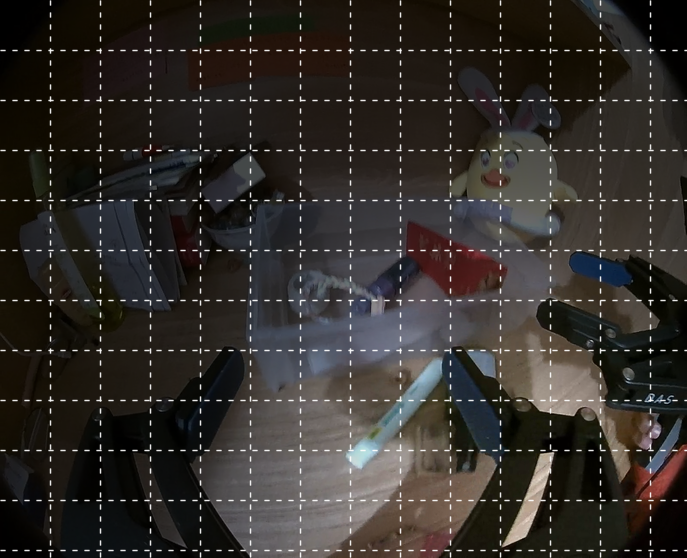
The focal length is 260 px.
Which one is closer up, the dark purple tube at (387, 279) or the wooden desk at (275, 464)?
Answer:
The wooden desk is closer.
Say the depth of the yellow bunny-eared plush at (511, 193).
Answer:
The camera is 28.6 cm from the yellow bunny-eared plush at (511, 193).
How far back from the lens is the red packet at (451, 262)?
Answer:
Approximately 24.1 cm.
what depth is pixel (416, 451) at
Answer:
15.5 cm from the camera.
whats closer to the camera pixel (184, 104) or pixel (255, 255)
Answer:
It's pixel (255, 255).
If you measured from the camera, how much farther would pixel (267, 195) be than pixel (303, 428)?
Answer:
15.3 cm more distance.
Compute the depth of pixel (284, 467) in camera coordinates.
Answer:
Its depth is about 14.5 cm.
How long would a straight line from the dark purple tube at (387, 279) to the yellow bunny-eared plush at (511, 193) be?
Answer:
Roughly 21.6 cm.
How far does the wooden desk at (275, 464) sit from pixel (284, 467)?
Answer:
My estimate is 0.7 cm.
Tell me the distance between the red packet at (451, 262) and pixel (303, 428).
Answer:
I'd say 19.7 cm.
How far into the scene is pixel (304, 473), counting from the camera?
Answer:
The depth is 14.2 cm.
